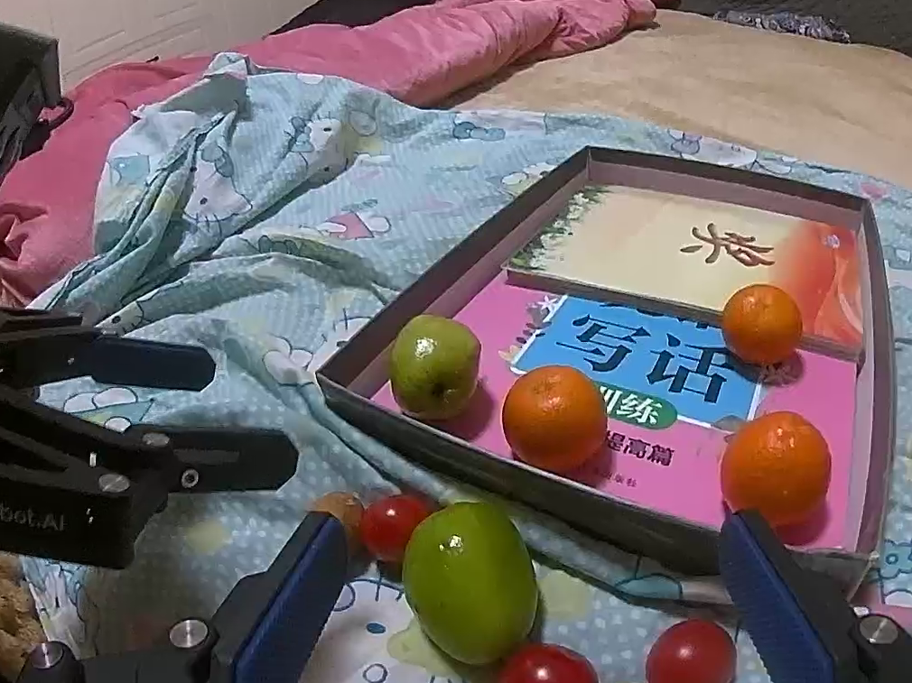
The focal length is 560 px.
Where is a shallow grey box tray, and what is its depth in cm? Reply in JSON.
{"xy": [878, 367], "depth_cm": 22.0}
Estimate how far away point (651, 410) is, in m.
0.24
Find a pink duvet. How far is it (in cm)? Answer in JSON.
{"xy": [452, 15], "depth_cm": 74.5}
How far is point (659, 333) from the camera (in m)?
0.28
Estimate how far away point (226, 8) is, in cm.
180.6
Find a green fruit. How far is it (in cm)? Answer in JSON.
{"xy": [433, 364], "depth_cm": 21.7}
